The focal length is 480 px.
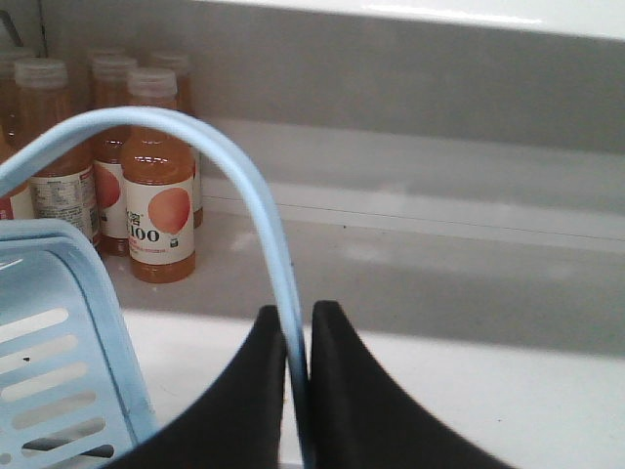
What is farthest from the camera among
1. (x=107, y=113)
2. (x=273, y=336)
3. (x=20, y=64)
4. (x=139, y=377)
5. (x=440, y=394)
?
(x=20, y=64)

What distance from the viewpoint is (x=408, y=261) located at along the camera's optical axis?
0.56 metres

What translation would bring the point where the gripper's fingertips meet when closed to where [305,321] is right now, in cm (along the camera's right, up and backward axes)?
(0.4, -7.2, -32.5)

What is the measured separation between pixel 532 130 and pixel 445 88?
0.372 feet

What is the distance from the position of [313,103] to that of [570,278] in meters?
0.36

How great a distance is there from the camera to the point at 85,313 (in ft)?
0.78

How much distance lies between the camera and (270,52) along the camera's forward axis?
1.818 feet

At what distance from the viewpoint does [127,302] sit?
1.463 ft

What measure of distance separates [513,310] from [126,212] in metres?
0.39

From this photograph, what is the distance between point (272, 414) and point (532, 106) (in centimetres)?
56.7

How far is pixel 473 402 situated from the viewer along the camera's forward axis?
37.6 cm

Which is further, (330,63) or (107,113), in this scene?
(330,63)

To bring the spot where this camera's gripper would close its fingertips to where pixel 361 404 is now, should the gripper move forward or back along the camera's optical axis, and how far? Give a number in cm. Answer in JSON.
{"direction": "back", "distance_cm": 4.6}

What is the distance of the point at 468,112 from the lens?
0.56 m

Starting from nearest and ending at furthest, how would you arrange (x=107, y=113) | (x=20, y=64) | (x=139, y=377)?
1. (x=107, y=113)
2. (x=139, y=377)
3. (x=20, y=64)

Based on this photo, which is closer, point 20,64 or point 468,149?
point 20,64

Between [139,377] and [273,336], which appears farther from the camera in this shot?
[139,377]

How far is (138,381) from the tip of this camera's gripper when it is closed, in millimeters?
184

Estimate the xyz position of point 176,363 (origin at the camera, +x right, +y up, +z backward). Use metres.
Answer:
(-0.099, -0.121, -0.383)

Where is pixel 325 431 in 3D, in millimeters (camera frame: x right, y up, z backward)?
(4, -36, -78)

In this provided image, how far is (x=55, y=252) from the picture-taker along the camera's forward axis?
0.732 ft

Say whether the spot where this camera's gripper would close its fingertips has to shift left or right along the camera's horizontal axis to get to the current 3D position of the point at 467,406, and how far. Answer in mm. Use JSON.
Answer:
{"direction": "right", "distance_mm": 128}

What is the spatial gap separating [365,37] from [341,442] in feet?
1.73

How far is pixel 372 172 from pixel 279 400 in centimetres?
53.9

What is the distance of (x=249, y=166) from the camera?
11.5 centimetres

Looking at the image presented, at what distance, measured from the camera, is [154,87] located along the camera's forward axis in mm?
417

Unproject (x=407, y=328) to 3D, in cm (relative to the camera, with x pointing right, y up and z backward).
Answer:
(10.0, -10.9, -44.9)
